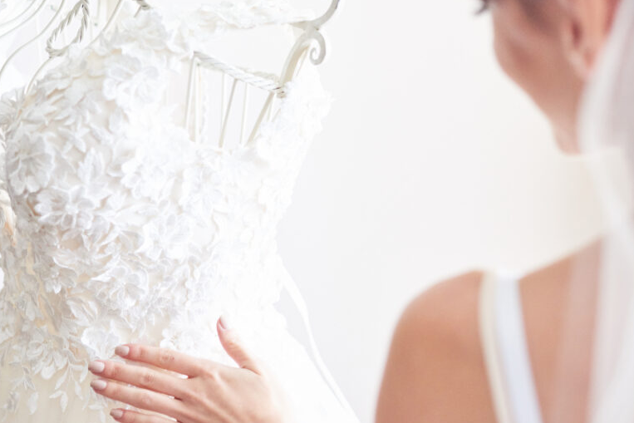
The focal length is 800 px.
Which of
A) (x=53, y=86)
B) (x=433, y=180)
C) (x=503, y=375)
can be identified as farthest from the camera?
(x=433, y=180)

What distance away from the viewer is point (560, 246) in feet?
1.93

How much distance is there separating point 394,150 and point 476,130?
0.25m

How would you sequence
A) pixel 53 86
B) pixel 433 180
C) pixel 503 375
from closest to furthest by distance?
pixel 503 375, pixel 53 86, pixel 433 180

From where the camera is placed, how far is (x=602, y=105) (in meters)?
0.50

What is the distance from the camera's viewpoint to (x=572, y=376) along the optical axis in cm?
49

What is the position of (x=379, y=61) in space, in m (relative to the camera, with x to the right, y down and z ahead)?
(0.18, -0.43, 2.29)

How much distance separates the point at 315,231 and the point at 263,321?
1282 millimetres

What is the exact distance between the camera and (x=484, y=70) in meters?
2.18

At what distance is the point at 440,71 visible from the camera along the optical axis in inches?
87.1

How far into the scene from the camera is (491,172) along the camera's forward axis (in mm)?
2136

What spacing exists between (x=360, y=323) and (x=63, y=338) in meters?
1.43

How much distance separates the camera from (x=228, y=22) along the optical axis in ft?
3.31

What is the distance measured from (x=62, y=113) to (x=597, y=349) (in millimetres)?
694

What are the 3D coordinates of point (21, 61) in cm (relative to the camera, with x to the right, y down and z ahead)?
(-68, -35, 189)

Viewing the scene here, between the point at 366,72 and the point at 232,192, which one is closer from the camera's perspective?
the point at 232,192

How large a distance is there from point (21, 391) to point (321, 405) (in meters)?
0.39

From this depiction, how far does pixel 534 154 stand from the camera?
206cm

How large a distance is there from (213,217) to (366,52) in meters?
1.41

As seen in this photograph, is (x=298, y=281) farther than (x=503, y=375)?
Yes

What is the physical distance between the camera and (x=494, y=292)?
1.62 ft

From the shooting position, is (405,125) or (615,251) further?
(405,125)

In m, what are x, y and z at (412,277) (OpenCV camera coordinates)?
(0.28, 0.19, 2.28)
